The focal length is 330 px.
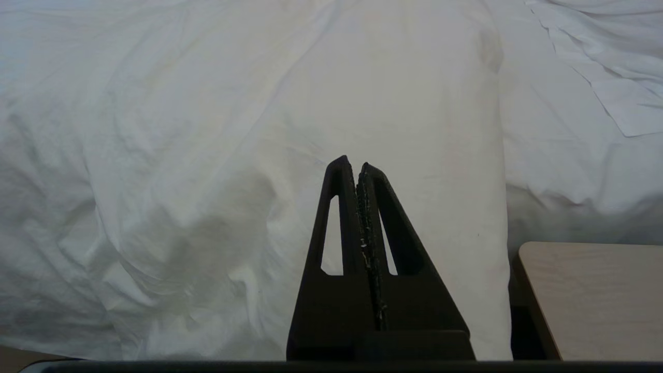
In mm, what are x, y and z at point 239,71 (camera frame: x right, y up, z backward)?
(-97, 121, -347)

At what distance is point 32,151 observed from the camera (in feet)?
1.183

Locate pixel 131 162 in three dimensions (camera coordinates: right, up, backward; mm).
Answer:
(-198, 26, -329)

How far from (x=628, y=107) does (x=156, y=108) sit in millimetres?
495

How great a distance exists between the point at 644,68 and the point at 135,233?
57.9 centimetres

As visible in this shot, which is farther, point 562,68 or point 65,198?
point 562,68

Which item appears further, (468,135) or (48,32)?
(48,32)

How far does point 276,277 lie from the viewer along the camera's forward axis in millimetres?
269

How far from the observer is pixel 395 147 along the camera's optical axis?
10.95 inches

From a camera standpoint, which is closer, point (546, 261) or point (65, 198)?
point (546, 261)

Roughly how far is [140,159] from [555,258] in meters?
0.408

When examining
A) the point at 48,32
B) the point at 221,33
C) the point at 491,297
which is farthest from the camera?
the point at 48,32

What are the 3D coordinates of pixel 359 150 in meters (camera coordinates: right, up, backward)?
(0.021, 0.031, -0.279)

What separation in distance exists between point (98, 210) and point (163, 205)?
89 millimetres

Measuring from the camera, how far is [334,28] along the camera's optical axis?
0.367 m

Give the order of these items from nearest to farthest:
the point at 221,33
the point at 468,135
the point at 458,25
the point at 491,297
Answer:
the point at 491,297 < the point at 468,135 < the point at 458,25 < the point at 221,33

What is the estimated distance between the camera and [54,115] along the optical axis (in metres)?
0.363

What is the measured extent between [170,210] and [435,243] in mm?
229

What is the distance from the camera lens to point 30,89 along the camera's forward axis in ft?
1.239

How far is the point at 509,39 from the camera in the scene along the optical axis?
0.498m

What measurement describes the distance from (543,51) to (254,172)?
0.440 meters

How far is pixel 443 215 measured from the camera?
25.7 centimetres

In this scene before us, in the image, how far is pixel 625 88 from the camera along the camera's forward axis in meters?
0.375
